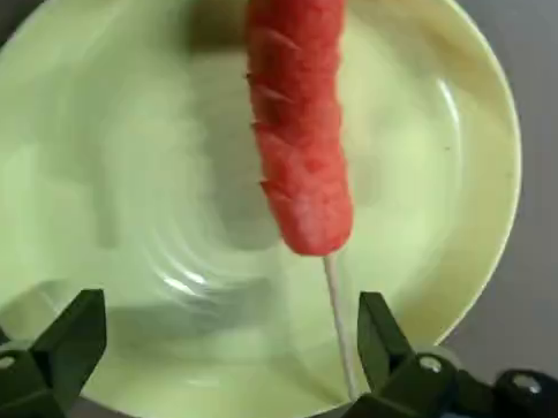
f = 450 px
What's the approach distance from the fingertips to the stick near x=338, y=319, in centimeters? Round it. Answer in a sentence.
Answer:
Projected onto the approach axis, the distance from the fingertips to the stick near x=338, y=319 comes to 2 centimeters.
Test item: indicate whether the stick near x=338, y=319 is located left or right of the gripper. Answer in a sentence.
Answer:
With respect to the fingers, the stick near x=338, y=319 is located on the right.
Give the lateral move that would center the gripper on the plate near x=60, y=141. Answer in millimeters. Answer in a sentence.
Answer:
The left/right gap between the gripper fingers and the plate near x=60, y=141 measures 56 millimeters to the left.
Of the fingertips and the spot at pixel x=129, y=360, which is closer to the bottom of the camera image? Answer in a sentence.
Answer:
The spot at pixel x=129, y=360 is closer to the bottom edge than the fingertips.
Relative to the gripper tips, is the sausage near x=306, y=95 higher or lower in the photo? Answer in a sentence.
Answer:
The sausage near x=306, y=95 is higher in the photo.
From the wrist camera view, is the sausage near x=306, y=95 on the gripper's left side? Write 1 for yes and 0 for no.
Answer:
0
